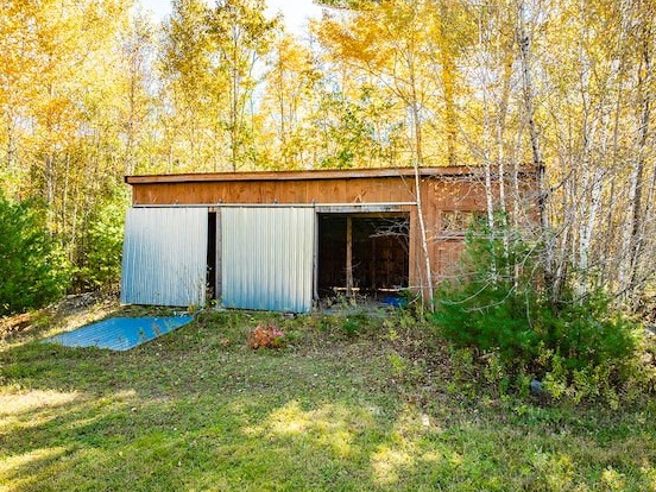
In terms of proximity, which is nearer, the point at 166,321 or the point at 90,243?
the point at 166,321

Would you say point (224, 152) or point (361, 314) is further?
point (224, 152)

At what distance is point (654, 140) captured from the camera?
4.96 metres

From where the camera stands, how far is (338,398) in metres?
4.44

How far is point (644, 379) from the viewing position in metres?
4.26

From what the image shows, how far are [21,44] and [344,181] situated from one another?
7.38 metres

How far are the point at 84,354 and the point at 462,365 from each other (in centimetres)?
504

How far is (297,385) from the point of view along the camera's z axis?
484 centimetres

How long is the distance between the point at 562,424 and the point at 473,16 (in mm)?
4966

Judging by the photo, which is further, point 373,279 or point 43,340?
point 373,279

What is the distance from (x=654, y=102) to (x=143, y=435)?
628 cm

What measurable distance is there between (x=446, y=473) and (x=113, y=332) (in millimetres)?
6006

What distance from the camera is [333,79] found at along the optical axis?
1394cm

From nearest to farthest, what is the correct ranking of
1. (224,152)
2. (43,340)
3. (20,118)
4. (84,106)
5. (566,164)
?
(566,164), (43,340), (20,118), (84,106), (224,152)

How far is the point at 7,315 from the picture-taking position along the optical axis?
24.4ft

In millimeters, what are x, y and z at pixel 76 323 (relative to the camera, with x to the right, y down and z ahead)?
(-4545, 1400, 7921)

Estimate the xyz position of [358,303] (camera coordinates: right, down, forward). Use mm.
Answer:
(649, 1220, 9266)

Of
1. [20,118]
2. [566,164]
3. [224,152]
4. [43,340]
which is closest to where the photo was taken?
[566,164]

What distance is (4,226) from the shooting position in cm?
733

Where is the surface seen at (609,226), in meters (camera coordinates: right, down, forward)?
(3.20, -0.23, 4.90)

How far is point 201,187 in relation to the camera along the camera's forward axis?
861cm

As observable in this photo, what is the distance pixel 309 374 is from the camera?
518 centimetres

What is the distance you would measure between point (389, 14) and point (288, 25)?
6.79 m
